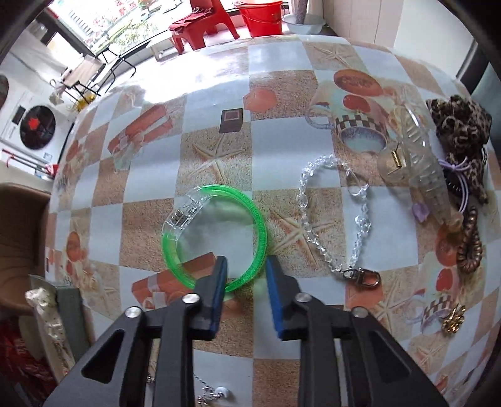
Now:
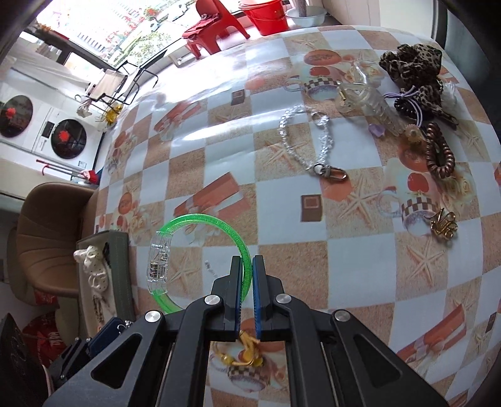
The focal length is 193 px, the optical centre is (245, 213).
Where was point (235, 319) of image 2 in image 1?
on the gripper
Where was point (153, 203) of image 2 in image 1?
[104, 264]
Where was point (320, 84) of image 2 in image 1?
[357, 124]
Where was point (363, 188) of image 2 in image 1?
[394, 294]
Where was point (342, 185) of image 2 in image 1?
[372, 292]
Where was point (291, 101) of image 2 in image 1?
[315, 145]
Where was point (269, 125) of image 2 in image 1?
[279, 182]
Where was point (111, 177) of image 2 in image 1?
[59, 200]
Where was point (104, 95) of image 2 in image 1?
[78, 82]
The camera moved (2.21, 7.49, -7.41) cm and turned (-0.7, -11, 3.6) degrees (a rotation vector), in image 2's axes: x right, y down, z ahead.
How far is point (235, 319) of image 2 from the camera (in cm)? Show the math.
Match in image 1: it moves with the camera, so can't triangulate
Estimated depth: about 7.2 cm
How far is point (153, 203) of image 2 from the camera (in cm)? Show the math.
Match in image 1: (104, 264)
Lens distortion: too large to triangulate
Estimated depth: about 26.2 cm
